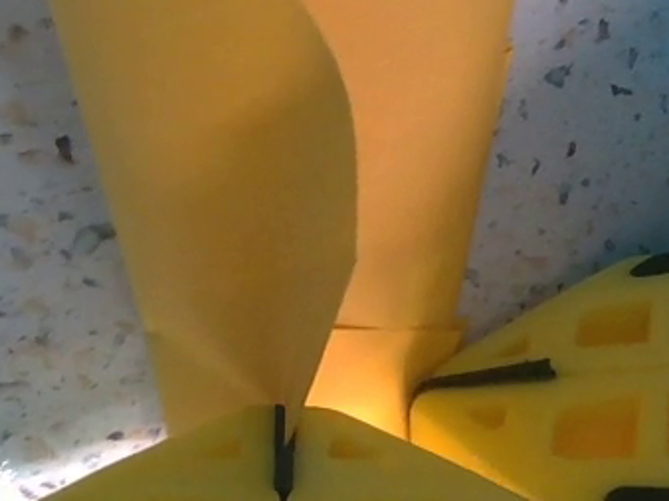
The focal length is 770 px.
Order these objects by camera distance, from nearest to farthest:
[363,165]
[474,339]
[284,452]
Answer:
[284,452], [363,165], [474,339]

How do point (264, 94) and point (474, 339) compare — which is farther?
point (474, 339)

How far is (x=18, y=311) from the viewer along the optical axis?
0.097 meters

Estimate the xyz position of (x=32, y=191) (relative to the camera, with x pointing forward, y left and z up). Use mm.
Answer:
(93, 38, 7)

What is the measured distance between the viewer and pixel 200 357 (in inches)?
4.01

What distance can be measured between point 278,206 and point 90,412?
0.039 meters

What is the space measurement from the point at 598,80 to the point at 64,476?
0.318 ft

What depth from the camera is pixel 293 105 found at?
95 mm

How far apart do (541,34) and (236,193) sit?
52 millimetres

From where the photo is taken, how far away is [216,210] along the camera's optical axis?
94 millimetres

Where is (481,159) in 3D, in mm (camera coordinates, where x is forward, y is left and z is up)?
(115, -22, 14)

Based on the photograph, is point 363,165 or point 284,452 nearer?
point 284,452

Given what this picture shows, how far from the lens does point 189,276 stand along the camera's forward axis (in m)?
0.097

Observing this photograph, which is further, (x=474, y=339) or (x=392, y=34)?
(x=474, y=339)

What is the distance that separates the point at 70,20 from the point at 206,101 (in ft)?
0.061

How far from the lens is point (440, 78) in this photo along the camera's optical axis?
0.341 feet

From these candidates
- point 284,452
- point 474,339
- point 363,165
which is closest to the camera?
point 284,452

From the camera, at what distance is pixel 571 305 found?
0.119 meters

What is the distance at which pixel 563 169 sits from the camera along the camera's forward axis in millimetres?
121

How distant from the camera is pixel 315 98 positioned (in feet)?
0.317

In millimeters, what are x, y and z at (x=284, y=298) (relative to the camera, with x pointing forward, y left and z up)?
(101, 7, -6)

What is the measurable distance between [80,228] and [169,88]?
0.023 m
